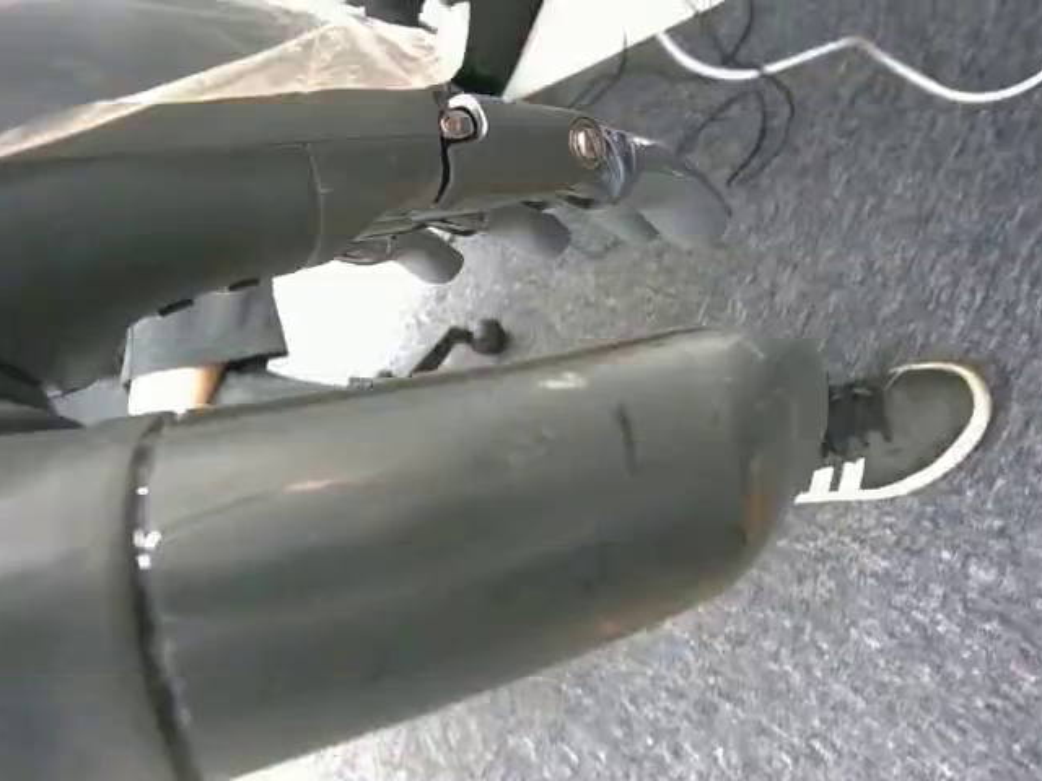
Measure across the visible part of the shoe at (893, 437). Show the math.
Actual size ≈ 9.6 cm
Edge pixels: (890, 374), (896, 496)
Size in pixels = √((896 - 890)² + (496 - 374)²) = 122 px
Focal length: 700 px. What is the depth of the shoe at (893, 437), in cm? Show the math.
Distance = focal length · actual size / size in pixels = 700 · 9.6 / 122 = 55.1 cm
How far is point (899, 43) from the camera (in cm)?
67.3
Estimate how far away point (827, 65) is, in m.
0.730
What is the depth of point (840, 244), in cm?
66.0
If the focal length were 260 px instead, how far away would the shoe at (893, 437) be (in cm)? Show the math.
Distance = focal length · actual size / size in pixels = 260 · 9.6 / 122 = 20.5 cm
